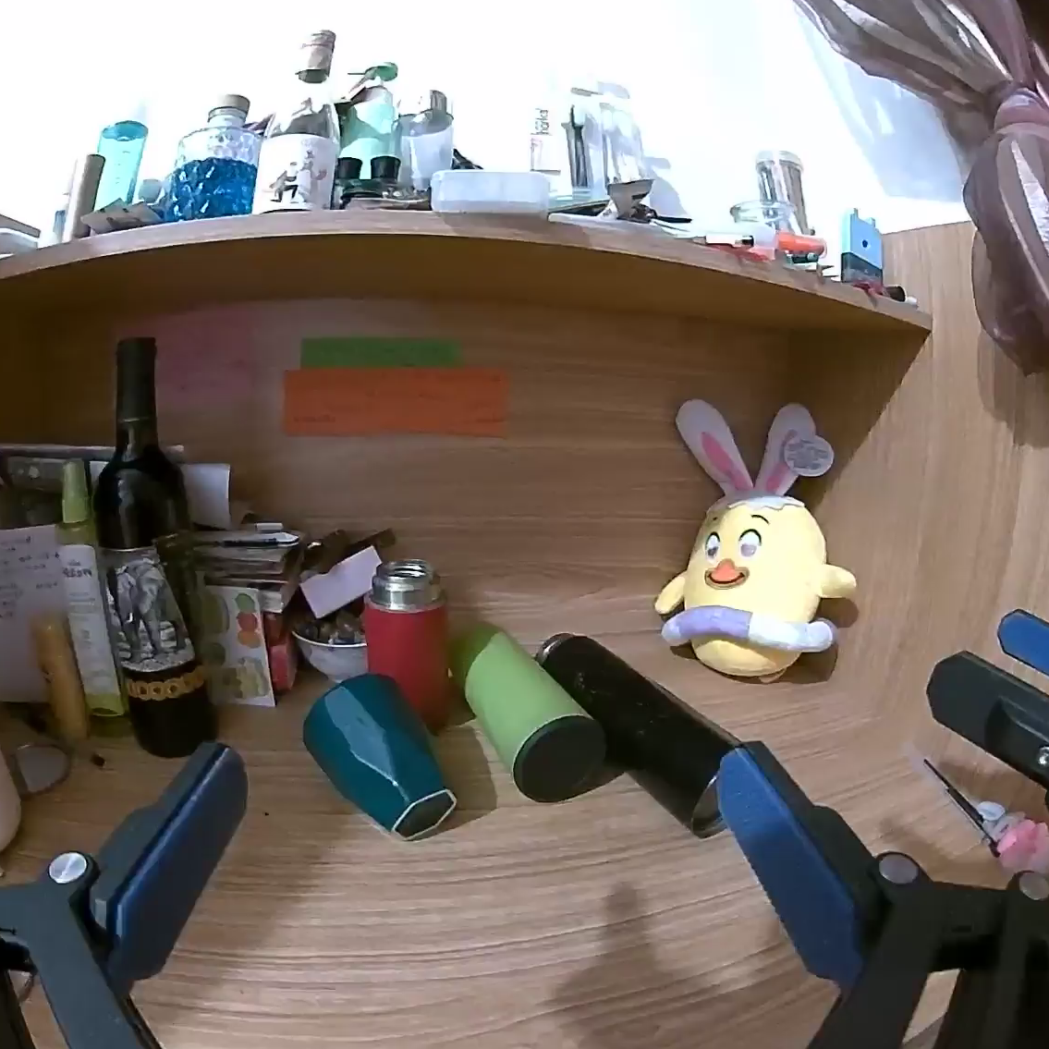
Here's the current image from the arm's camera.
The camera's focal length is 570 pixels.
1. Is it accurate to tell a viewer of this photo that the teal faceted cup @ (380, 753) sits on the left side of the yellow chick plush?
Yes
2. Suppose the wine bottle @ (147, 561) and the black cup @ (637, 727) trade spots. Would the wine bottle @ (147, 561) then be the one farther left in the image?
No
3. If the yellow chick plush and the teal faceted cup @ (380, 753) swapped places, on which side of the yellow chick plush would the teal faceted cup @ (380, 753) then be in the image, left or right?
Right
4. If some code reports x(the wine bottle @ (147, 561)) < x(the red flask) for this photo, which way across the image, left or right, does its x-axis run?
Right
